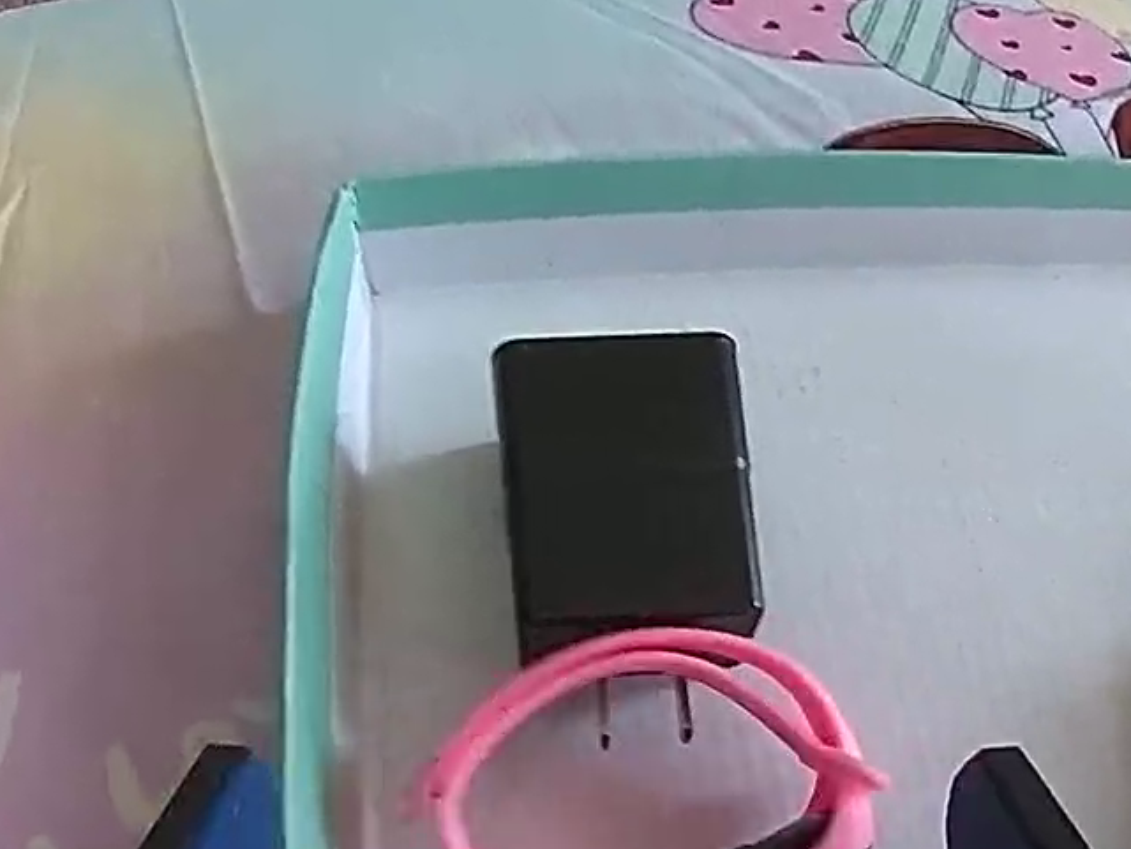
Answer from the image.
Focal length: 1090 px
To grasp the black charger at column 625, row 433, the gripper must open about 3.8 centimetres.
